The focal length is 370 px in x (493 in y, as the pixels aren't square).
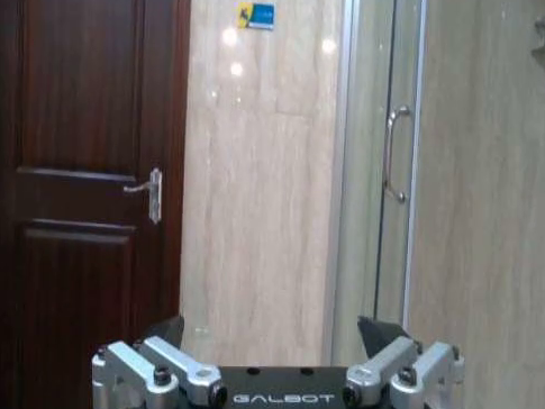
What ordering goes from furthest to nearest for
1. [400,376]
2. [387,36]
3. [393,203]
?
[387,36]
[393,203]
[400,376]

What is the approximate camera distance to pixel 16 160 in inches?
50.13

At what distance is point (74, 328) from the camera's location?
4.348ft

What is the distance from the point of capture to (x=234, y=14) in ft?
4.05

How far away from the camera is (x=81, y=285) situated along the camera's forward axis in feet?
4.33

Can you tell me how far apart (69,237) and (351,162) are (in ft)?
3.38

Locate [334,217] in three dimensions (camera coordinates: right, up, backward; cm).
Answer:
(20.9, -3.2, -125.8)

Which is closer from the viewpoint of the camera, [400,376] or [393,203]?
[400,376]

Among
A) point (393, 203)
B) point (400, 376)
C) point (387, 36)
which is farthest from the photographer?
point (387, 36)

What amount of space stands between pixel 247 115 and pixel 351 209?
42.7 centimetres

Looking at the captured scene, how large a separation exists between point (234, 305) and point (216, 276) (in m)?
0.10

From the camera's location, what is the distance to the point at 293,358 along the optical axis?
4.218 feet

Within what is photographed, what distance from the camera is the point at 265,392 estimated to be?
136 millimetres

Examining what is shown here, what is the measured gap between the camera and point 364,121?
4.158 feet

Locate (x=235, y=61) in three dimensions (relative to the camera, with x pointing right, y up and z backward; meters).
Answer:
(-0.126, 0.364, -1.238)

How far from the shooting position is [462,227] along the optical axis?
1.33m

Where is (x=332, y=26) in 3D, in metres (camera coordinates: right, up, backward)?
(0.203, 0.457, -1.265)

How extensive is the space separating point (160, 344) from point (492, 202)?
1.45 metres

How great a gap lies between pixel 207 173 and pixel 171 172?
0.12 metres

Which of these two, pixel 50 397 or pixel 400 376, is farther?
pixel 50 397

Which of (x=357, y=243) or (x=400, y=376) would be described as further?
(x=357, y=243)

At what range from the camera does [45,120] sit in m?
1.28

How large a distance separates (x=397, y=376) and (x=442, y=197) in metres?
1.30
